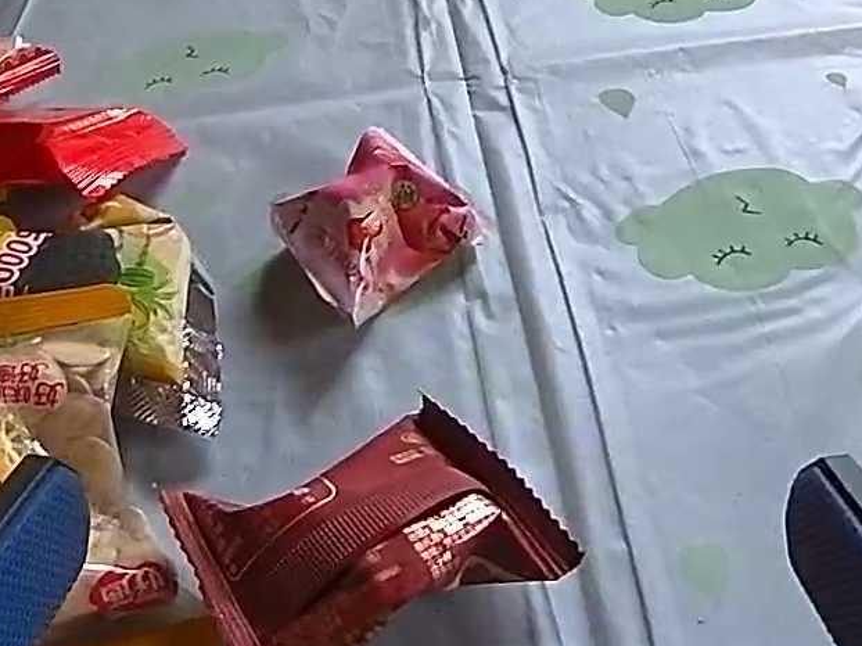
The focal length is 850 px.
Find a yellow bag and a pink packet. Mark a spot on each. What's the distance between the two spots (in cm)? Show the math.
Yellow bag: pixel (11, 265), depth ≈ 19.3 cm
Pink packet: pixel (372, 232), depth ≈ 20.6 cm
Difference across the image ≈ 9.0 cm
Depth difference = 20.6 - 19.3 = 1.3 cm
Total distance = sqrt(difference across the image^2 + depth difference^2) = sqrt(9.0^2 + 1.3^2) = 9.1 cm
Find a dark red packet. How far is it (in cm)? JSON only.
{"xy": [372, 555], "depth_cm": 13.8}
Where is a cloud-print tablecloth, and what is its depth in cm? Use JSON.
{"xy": [732, 70], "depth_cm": 26.9}
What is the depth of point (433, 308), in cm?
21.3
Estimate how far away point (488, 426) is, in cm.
18.8
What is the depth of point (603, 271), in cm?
21.6
